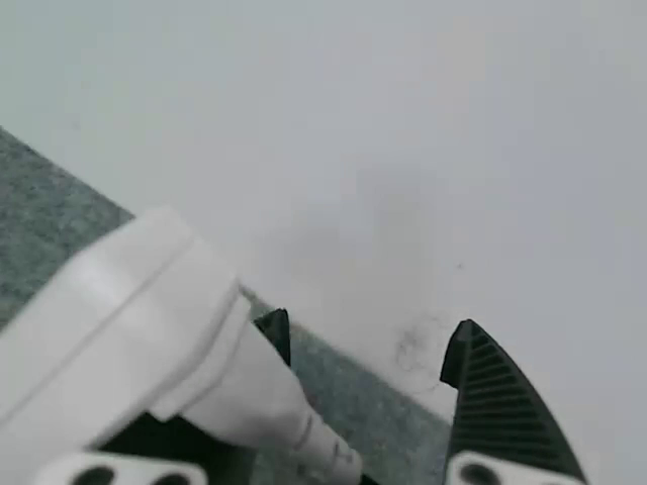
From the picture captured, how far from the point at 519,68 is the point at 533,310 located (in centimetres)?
21.3

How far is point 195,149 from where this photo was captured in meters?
0.345

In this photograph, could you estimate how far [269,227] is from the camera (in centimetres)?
34.0

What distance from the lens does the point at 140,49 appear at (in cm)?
35.8

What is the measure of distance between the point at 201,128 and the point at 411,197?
173 mm

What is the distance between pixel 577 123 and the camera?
0.407 metres

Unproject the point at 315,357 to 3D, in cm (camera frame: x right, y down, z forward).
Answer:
(-1.3, 8.3, 33.2)

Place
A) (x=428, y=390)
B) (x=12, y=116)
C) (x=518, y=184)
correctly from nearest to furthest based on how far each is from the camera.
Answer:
(x=12, y=116) < (x=428, y=390) < (x=518, y=184)

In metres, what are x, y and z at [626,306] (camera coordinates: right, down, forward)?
(0.243, 0.053, 0.379)

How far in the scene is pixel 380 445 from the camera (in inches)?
12.70

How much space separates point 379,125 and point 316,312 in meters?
0.162

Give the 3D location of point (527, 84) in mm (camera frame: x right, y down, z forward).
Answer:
(171, -140, 404)

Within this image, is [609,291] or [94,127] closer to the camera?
[94,127]

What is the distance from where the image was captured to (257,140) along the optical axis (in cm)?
35.7

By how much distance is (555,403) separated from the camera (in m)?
0.342

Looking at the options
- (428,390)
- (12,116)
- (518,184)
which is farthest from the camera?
(518,184)

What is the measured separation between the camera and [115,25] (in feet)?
1.179

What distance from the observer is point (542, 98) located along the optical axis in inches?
15.91

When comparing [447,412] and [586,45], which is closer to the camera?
[447,412]

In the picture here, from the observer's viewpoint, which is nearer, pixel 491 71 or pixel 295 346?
pixel 295 346

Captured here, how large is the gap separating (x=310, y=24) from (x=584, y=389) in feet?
1.195

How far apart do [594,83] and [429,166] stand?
0.604ft

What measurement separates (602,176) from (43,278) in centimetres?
43.4
